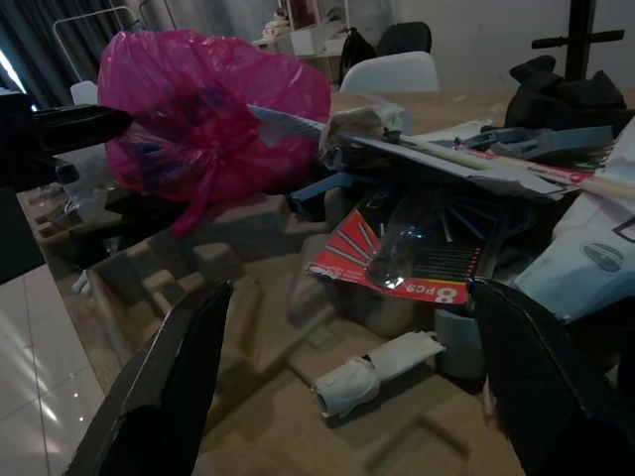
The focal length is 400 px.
Roughly how much farther back than the rolled white paper at pixel x=372, y=368 is the red card at pixel x=398, y=262 in centimeters? A rough figure will do. Just the number.
4
What's the as-the-crow-flies distance from the red card at pixel x=398, y=262 to the rolled white paper at pixel x=372, y=368 in centimeters? A rough figure will do. Just the number.
7
Compute the depth of the point at x=128, y=75 in camera coordinates. Answer in centimeters. A rough figure will do. Just the number.
32
How far do you reckon the point at x=429, y=417 is from the point at x=460, y=451 in centimeters? A rough figure will do. Just the number.
2
Which is the closer of the two, the point at x=66, y=109 or the point at x=429, y=417?
point at x=429, y=417
Please report how much more distance separates the camera from the point at x=529, y=102 than from the point at x=460, y=451. Answer in centimeters. A rough figure will do. Just the number.
14
How far is the point at x=135, y=247 from where the picture was taken in centimeters? A rough figure will do. Just the number.
32
